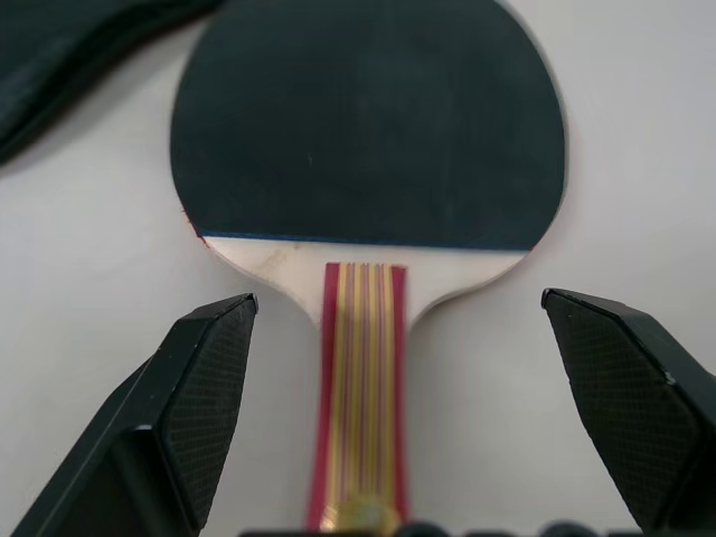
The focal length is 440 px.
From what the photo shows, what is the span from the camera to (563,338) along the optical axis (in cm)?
9.6

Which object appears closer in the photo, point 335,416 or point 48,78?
point 335,416

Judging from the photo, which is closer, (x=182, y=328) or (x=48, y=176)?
(x=182, y=328)

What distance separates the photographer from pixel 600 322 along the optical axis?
81mm

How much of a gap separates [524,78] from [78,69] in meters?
0.185

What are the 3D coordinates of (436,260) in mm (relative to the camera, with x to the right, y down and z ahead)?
(29, -3, 154)

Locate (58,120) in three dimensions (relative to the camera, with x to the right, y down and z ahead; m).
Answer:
(-0.117, -0.059, 0.175)

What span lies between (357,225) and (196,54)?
99 mm

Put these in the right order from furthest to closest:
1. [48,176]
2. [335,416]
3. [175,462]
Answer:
[48,176]
[335,416]
[175,462]

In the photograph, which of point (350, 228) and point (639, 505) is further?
point (350, 228)

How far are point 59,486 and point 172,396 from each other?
1.6 cm

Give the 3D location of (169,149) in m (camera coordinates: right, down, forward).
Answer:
(-0.068, -0.044, 0.163)

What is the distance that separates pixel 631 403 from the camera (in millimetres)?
72

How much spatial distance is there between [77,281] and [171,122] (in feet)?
0.221

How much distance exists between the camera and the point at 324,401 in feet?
0.402

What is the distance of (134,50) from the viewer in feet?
0.612

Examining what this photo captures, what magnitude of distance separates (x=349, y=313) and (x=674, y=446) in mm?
86

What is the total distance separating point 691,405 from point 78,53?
0.740ft

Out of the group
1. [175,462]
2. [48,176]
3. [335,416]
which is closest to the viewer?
[175,462]

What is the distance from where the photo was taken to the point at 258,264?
148mm

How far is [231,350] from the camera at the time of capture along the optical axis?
0.086m

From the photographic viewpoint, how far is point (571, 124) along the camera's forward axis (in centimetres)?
18.7

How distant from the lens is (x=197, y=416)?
69 mm
